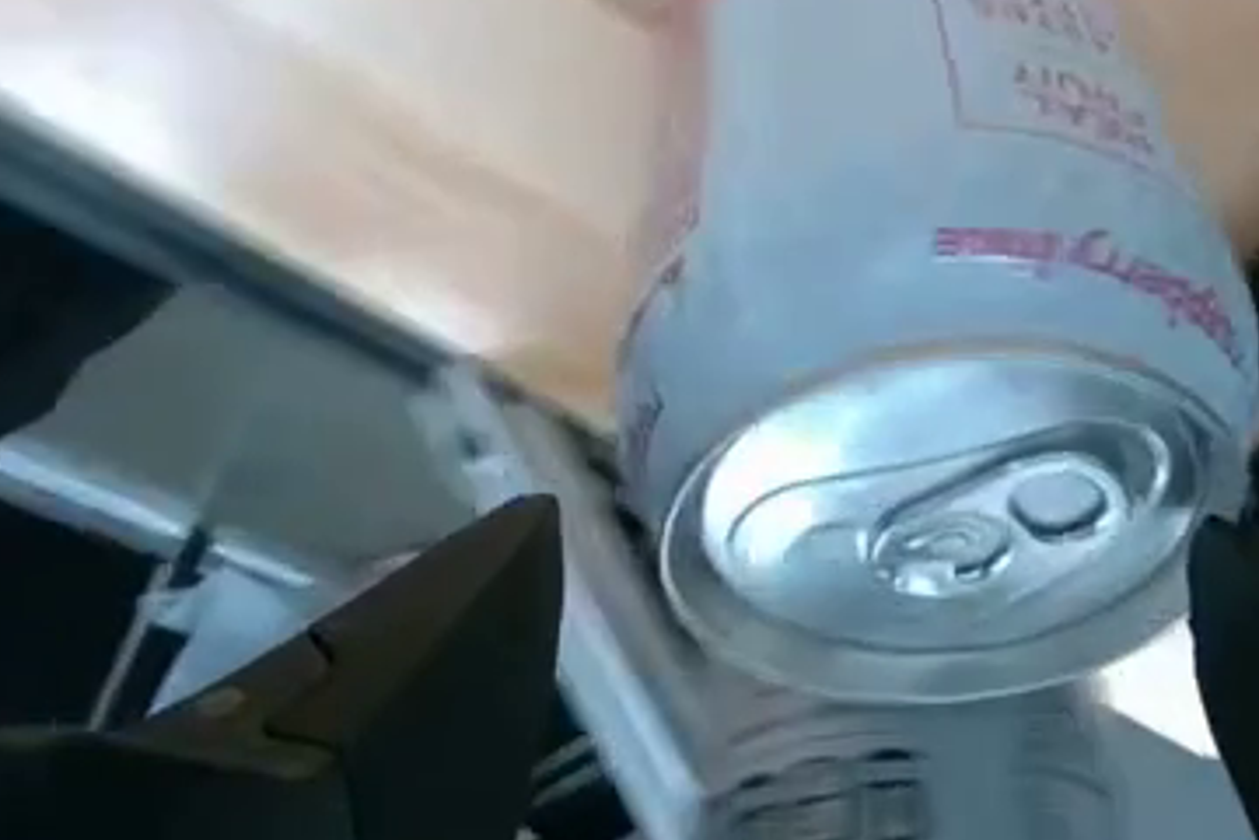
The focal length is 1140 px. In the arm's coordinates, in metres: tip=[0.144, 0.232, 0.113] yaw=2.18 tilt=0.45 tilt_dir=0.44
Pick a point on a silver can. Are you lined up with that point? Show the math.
Silver can: pixel (942, 337)
Where the gripper would land: (909, 549)
Offset right in the image ≈ 0.001 m
Offset up in the image ≈ 0.026 m
Image right, in the arm's axes = (cos(yaw), sin(yaw)) = (cos(2.18), sin(2.18)) = (-0.572, 0.820)
Image up, in the arm's axes = (-sin(yaw), cos(yaw)) = (-0.820, -0.572)
Move = offset right × image right + offset up × image up = 0.001 × (-0.572, 0.820) + 0.026 × (-0.820, -0.572) = (-0.022, -0.014) m
Goal = tip + move = (0.144, 0.232) + (-0.022, -0.014) = (0.122, 0.218) m
Length of the move = √((-0.022)² + (-0.014)²) = 0.026 m
Lined up (within 0.02 m)? 0.026 ≥ 0.02, so no
